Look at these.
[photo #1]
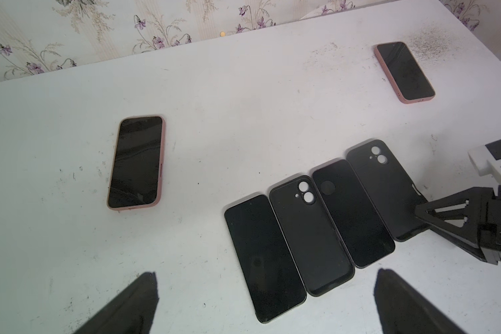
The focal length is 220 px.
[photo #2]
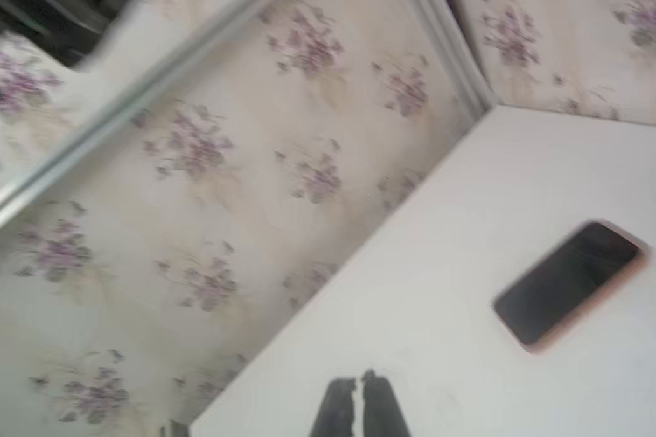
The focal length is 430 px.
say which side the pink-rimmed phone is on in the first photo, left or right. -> Left.
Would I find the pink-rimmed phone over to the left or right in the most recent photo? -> Right.
